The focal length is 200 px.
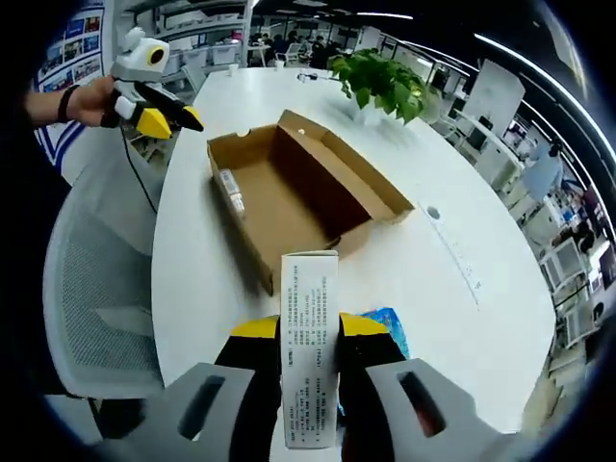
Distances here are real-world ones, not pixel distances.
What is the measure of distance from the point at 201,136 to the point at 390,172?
536 millimetres

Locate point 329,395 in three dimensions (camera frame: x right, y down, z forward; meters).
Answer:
(0.010, 0.081, 0.073)

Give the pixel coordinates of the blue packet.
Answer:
(390, 329)

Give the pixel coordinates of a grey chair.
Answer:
(96, 279)

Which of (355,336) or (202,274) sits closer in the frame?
(355,336)

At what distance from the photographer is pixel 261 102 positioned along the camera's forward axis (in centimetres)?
67.7

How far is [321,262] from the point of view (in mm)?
95

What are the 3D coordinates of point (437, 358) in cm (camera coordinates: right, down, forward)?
(20.8, 21.2, 22.8)

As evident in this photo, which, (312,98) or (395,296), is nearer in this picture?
(395,296)

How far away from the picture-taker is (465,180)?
1.925 feet

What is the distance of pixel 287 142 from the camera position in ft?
1.23

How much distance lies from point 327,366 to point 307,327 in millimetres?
22

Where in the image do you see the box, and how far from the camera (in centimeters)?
[289,192], 38.4 centimeters

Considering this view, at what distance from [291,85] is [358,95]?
1.901ft

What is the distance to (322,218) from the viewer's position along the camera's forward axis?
0.36 metres

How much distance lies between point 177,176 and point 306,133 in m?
0.32

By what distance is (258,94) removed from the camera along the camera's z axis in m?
0.74

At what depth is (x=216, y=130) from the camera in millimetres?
510

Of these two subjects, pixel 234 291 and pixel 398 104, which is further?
pixel 398 104

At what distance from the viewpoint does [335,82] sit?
3.551 ft

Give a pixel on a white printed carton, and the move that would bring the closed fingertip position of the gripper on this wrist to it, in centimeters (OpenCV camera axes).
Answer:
[310,366], offset (-1.1, 0.9, -4.9)
